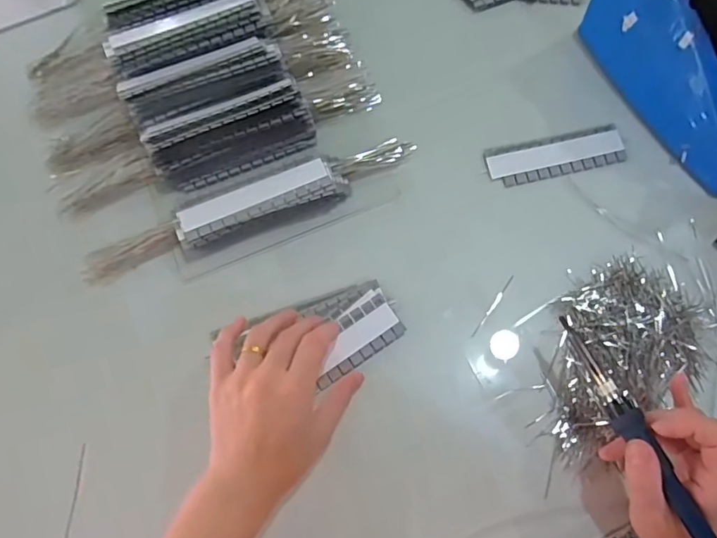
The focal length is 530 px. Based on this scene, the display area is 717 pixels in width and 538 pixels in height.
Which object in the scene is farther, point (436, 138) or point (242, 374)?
point (436, 138)

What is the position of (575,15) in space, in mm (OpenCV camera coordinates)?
(218, -250, 527)

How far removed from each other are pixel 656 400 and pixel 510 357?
12.1 centimetres

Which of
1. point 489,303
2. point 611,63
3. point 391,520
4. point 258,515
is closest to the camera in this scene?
point 258,515

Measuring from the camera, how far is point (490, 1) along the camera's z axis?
53.8 cm

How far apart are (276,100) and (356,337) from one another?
209 mm

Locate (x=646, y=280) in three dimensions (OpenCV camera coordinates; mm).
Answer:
(245, 10, 423)

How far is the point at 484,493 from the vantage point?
381 millimetres

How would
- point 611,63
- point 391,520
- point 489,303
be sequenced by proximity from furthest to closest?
point 611,63
point 489,303
point 391,520

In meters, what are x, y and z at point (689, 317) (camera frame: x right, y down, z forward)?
(0.275, 0.041, 0.408)

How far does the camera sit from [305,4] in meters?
0.523

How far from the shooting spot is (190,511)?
0.336 meters

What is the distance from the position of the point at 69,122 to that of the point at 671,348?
568mm

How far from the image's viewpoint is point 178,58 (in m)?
0.507

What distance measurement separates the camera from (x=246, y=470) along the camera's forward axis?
0.343 metres

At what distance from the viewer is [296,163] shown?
1.540 ft

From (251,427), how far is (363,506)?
11.3 cm

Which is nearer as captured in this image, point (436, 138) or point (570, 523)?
point (570, 523)

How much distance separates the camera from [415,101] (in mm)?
506

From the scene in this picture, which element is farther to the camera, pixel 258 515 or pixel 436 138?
pixel 436 138

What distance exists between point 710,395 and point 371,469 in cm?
28.0

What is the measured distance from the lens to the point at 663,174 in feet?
1.525

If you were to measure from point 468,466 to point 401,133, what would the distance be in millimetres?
301
